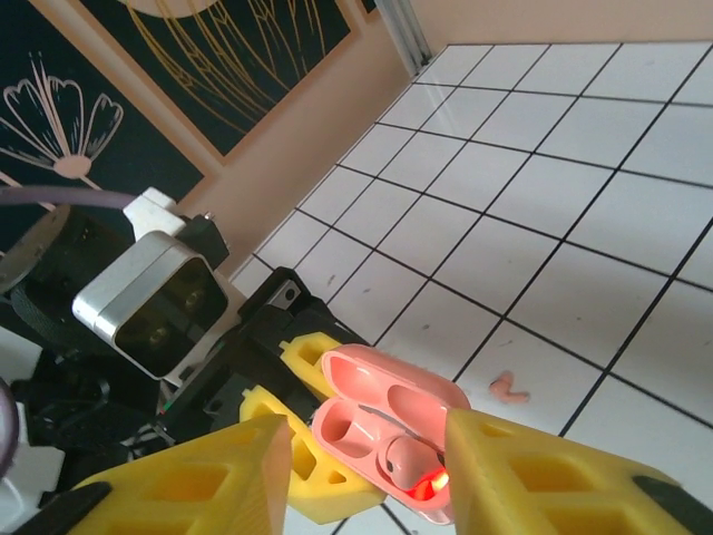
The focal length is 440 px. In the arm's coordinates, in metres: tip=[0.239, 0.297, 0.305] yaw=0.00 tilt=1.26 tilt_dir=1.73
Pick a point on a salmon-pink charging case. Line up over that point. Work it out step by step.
Salmon-pink charging case: pixel (390, 400)
Spot straight below the gripper: below the image
Gap right in the image ≈ -0.012 m
Gap up in the image ≈ 0.030 m
Image right, in the arm's axes = (cos(yaw), sin(yaw)) = (cos(0.00), sin(0.00)) = (1.000, 0.000)
Image up, in the arm's axes = (-sin(yaw), cos(yaw)) = (0.000, 1.000)
Move = gap right × image right + gap up × image up = -0.012 × (1.000, 0.000) + 0.030 × (0.000, 1.000) = (-0.012, 0.030) m
New position = tip + move = (0.239, 0.297) + (-0.012, 0.030) = (0.227, 0.327) m
Length of the move = √((-0.012)² + 0.030²) = 0.032 m
Lined up before the move (within 0.02 m)? 0.032 ≥ 0.02, so no
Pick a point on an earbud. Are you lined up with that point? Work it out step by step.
Earbud: pixel (407, 459)
Spot straight below the gripper: below the image
Gap right in the image ≈ -0.008 m
Gap up in the image ≈ 0.010 m
Image right, in the arm's axes = (cos(yaw), sin(yaw)) = (cos(0.00), sin(0.00)) = (1.000, 0.000)
Image up, in the arm's axes = (-sin(yaw), cos(yaw)) = (0.000, 1.000)
Move = gap right × image right + gap up × image up = -0.008 × (1.000, 0.000) + 0.010 × (0.000, 1.000) = (-0.008, 0.010) m
New position = tip + move = (0.239, 0.297) + (-0.008, 0.010) = (0.231, 0.307) m
Length of the move = √((-0.008)² + 0.010²) = 0.013 m
Lined up (within 0.02 m)? 0.013 < 0.02, so yes
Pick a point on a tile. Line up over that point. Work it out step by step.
Tile: pixel (587, 298)
Spot straight below the gripper: below the image
Gap right in the image ≈ 0.083 m
Gap up in the image ≈ 0.211 m
Image right, in the arm's axes = (cos(yaw), sin(yaw)) = (cos(0.00), sin(0.00)) = (1.000, 0.000)
Image up, in the arm's axes = (-sin(yaw), cos(yaw)) = (0.000, 1.000)
Move = gap right × image right + gap up × image up = 0.083 × (1.000, 0.000) + 0.211 × (0.000, 1.000) = (0.083, 0.211) m
New position = tip + move = (0.239, 0.297) + (0.083, 0.211) = (0.322, 0.508) m
Length of the move = √(0.083² + 0.211²) = 0.227 m
Lined up before the move (within 0.02 m)? 0.227 ≥ 0.02, so no
